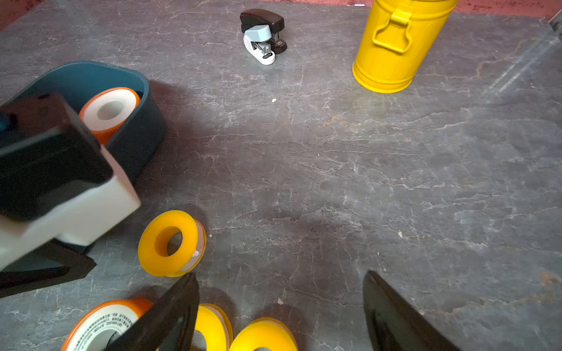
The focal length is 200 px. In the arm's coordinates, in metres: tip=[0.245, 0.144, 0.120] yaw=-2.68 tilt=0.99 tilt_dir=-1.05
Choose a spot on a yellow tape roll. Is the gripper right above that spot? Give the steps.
Yellow tape roll: at (266, 333)
Where the gripper would land: (287, 289)
Error right in the picture ≈ -0.016 m
Error up in the picture ≈ -0.030 m
Picture right, in the arm's axes = (cos(yaw), sin(yaw)) = (cos(-2.68), sin(-2.68)) = (-0.895, -0.445)
Picture up, in the arm's axes = (-sin(yaw), cos(yaw)) = (0.445, -0.895)
Move = error right · picture right + error up · picture up = -0.016 · (-0.895, -0.445) + (-0.030) · (0.445, -0.895) = (0.001, 0.034) m
New position = tip + move = (0.245, 0.144) + (0.001, 0.034) = (0.246, 0.178) m
Distance to move = √(0.001² + 0.034²) = 0.034 m
Lined up (within 0.02 m)? 0.034 ≥ 0.02, so no
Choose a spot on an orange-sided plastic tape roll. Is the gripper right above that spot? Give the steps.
Orange-sided plastic tape roll: at (162, 265)
Where the gripper would land: (287, 289)
Error right in the picture ≈ -0.115 m
Error up in the picture ≈ 0.016 m
Picture right, in the arm's axes = (cos(yaw), sin(yaw)) = (cos(-2.68), sin(-2.68)) = (-0.895, -0.445)
Picture up, in the arm's axes = (-sin(yaw), cos(yaw)) = (0.445, -0.895)
Move = error right · picture right + error up · picture up = -0.115 · (-0.895, -0.445) + 0.016 · (0.445, -0.895) = (0.110, 0.037) m
New position = tip + move = (0.245, 0.144) + (0.110, 0.037) = (0.355, 0.181) m
Distance to move = √(0.110² + 0.037²) = 0.116 m
Lined up (within 0.02 m)? 0.116 ≥ 0.02, so no
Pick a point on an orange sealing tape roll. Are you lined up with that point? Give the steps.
Orange sealing tape roll: at (108, 108)
Where the gripper would land: (287, 289)
Error right in the picture ≈ -0.218 m
Error up in the picture ≈ 0.179 m
Picture right, in the arm's axes = (cos(yaw), sin(yaw)) = (cos(-2.68), sin(-2.68)) = (-0.895, -0.445)
Picture up, in the arm's axes = (-sin(yaw), cos(yaw)) = (0.445, -0.895)
Move = error right · picture right + error up · picture up = -0.218 · (-0.895, -0.445) + 0.179 · (0.445, -0.895) = (0.275, -0.063) m
New position = tip + move = (0.245, 0.144) + (0.275, -0.063) = (0.520, 0.081) m
Distance to move = √(0.275² + (-0.063)²) = 0.282 m
Lined up (within 0.02 m)? 0.282 ≥ 0.02, so no
